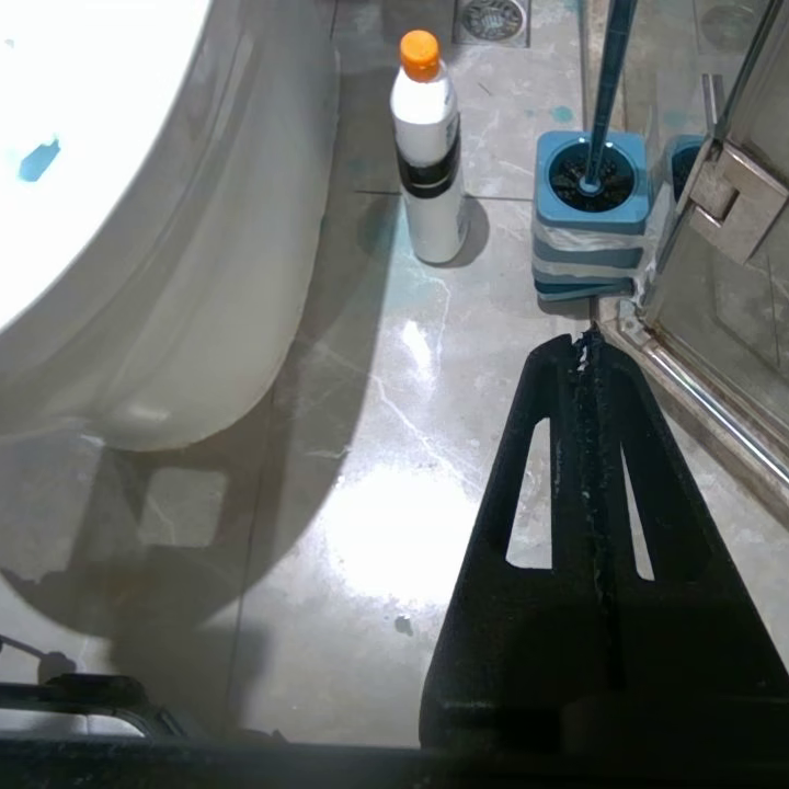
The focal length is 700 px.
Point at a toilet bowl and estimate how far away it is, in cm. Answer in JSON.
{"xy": [31, 113], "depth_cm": 54.6}
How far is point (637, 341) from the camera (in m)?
0.69
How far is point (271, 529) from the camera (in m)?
0.68
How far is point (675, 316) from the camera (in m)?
0.64
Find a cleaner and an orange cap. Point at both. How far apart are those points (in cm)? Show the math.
Cleaner: at (421, 96), depth ≈ 57.1 cm
Orange cap: at (415, 45), depth ≈ 54.5 cm
Gap in the image plane ≈ 3.0 cm
Depth gap = 57.1 - 54.5 = 2.6 cm
Straight-line distance = √(gap in the image plane² + depth gap²) = √(3.0² + 2.6²) = 4.0 cm
